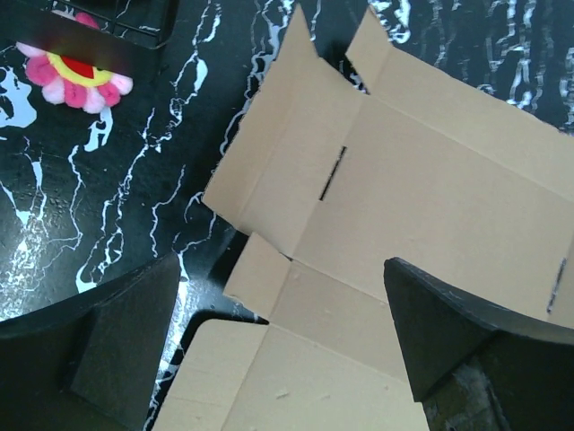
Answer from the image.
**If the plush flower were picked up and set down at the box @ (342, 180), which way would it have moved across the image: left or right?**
right

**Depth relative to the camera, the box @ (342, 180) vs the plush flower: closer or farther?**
farther

